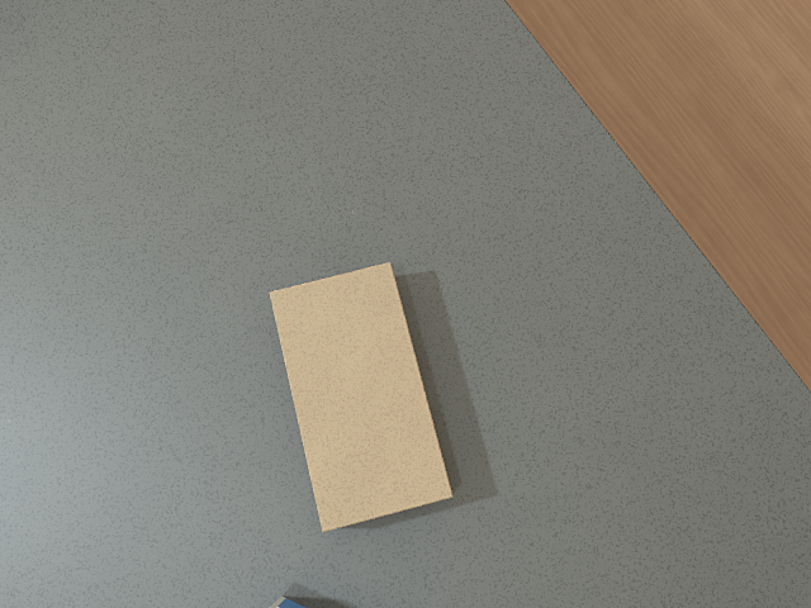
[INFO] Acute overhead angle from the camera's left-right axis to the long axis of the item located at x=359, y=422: 75°
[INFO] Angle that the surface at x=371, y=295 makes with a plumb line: 90°
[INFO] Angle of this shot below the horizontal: 76°
